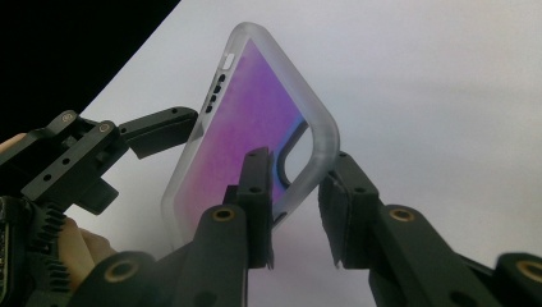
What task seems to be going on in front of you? A phone case is being held up and handled by two grippers.
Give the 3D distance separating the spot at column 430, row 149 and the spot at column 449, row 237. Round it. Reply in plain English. The real-world distance between the spot at column 430, row 149 and the spot at column 449, row 237 is approximately 6cm.
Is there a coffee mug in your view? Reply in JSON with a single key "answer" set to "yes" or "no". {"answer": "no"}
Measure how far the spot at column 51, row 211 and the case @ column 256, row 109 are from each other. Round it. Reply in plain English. In the real scene, the spot at column 51, row 211 and the case @ column 256, row 109 are separated by 10cm, point to point.
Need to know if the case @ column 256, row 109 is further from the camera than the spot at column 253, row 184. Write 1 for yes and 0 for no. 1
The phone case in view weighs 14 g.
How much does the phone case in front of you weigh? 14 g
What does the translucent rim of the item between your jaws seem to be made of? Soft plastic or silicone
